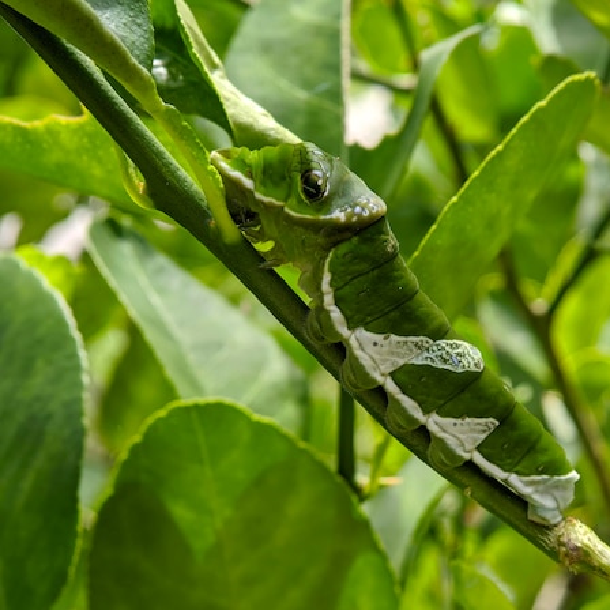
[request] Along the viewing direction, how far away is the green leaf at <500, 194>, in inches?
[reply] About 6.4 in from the camera.
